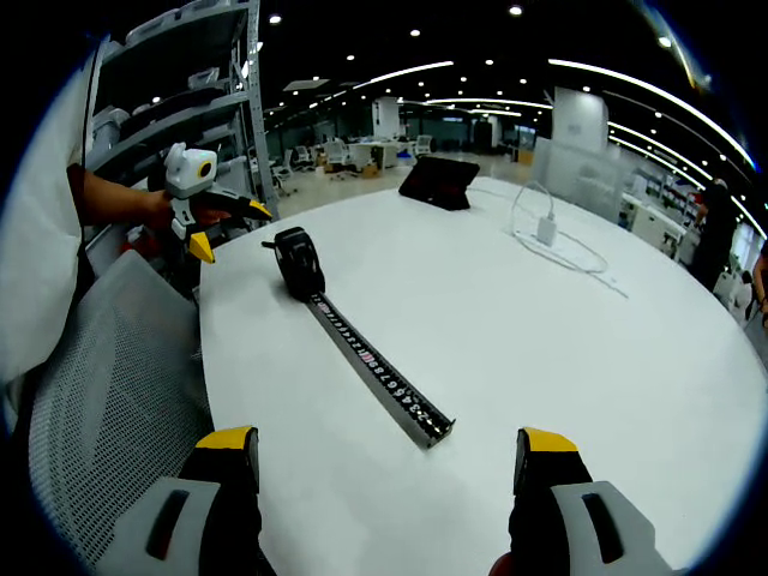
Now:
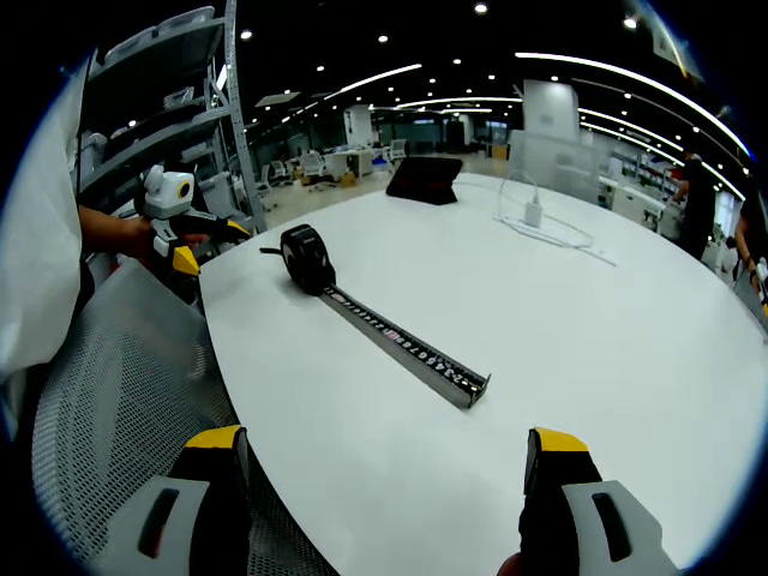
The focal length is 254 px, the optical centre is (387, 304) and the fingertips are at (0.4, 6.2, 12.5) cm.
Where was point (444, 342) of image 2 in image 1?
[423, 370]
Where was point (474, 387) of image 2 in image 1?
[438, 428]
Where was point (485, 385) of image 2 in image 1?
[449, 428]
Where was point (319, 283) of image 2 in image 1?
[308, 290]
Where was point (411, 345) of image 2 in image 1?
[383, 371]
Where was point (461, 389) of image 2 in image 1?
[422, 429]
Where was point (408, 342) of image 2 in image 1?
[381, 368]
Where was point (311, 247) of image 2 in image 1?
[300, 253]
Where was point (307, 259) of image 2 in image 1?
[296, 265]
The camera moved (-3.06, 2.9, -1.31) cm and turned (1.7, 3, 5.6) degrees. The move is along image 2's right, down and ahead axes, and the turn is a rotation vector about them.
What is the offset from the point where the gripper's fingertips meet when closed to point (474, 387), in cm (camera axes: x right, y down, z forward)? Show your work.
In image 1: (438, 428)
Lens distortion: too large to triangulate
Depth by eye ≈ 18.1 cm
Right of the camera ≈ 6.7 cm
Down from the camera ≈ 6.4 cm
Offset = (right, down, depth) - fingertips = (6.7, 6.4, 18.1) - (0.4, 6.2, 12.5) = (6.3, 0.2, 5.6) cm
If I closed now, would that point be between the fingertips? no
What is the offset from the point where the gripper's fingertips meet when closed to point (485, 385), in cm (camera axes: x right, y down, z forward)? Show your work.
In image 1: (449, 428)
Lens distortion: too large to triangulate
Depth by eye ≈ 18.4 cm
Right of the camera ≈ 7.7 cm
Down from the camera ≈ 6.4 cm
Offset = (right, down, depth) - fingertips = (7.7, 6.4, 18.4) - (0.4, 6.2, 12.5) = (7.3, 0.2, 5.9) cm
If I closed now, would that point be between the fingertips? no
